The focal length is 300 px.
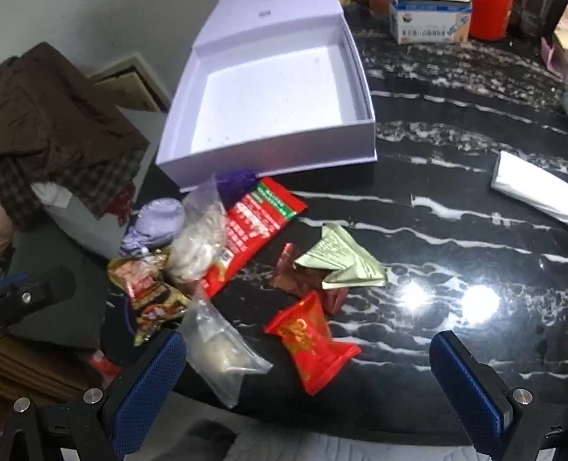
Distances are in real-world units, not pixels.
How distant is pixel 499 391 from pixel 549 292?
0.23 m

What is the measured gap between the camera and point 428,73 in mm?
317

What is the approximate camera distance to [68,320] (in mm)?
847

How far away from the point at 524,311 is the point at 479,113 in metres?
0.23

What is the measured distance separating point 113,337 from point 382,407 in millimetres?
295

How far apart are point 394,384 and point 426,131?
0.26 metres

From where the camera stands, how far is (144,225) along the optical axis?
0.28 m

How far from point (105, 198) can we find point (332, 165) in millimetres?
740

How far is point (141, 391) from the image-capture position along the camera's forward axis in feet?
0.24

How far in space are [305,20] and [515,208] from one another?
1.148 feet

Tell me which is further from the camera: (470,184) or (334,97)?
(334,97)

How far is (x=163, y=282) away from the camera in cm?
24.8

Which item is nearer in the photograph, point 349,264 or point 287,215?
point 349,264

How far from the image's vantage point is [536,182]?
0.21 meters

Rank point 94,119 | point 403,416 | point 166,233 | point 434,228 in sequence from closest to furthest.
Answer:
1. point 403,416
2. point 434,228
3. point 166,233
4. point 94,119

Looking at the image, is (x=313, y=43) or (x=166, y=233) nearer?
(x=166, y=233)

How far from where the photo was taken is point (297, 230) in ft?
0.92

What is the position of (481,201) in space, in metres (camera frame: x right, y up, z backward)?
(0.190, 0.031, -0.241)

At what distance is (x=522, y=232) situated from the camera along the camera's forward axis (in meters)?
0.22

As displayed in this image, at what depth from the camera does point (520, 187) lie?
8.50 inches

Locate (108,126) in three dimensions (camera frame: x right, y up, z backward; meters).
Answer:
(-0.555, 0.328, -0.772)

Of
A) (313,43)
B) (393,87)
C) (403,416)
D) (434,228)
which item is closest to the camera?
(403,416)

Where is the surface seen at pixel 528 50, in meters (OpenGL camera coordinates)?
(0.398, 0.315, -0.298)
